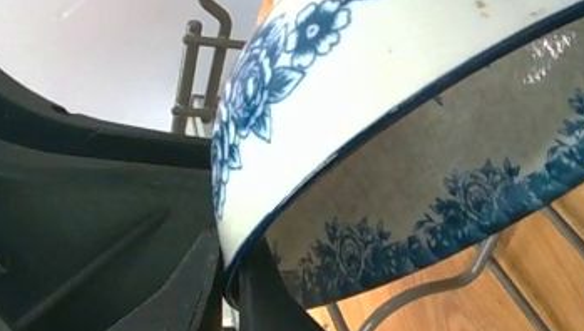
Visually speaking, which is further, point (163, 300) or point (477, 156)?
point (477, 156)

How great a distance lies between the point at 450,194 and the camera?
0.180 m

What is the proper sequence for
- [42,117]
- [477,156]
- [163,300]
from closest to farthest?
[163,300], [477,156], [42,117]

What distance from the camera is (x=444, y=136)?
177mm

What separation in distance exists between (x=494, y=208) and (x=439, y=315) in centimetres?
10.3

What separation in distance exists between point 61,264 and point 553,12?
0.139 metres

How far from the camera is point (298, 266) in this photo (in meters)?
0.170

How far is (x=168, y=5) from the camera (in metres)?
0.527

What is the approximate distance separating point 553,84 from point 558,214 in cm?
6.0

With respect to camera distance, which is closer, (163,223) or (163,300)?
(163,300)

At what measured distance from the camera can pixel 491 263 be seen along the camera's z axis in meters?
0.239

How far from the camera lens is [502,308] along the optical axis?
23.8cm

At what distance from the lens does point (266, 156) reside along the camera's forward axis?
0.110 meters

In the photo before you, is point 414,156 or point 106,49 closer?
point 414,156

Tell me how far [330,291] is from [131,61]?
0.422 meters

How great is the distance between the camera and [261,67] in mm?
118

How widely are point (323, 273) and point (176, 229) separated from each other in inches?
1.59

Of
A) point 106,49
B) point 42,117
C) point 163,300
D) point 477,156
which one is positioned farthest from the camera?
point 106,49

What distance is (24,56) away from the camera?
1.754 feet

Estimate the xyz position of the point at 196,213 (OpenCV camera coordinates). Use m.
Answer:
(-0.025, 0.012, 0.186)

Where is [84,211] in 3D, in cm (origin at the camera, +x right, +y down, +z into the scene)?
(-5.3, 1.2, 18.4)

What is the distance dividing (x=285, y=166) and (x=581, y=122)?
0.291 feet

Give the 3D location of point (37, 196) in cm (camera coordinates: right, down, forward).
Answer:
(-6.5, 0.8, 18.2)
